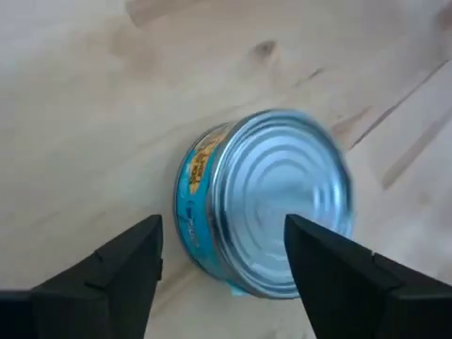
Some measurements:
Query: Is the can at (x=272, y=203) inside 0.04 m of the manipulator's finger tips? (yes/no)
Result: yes
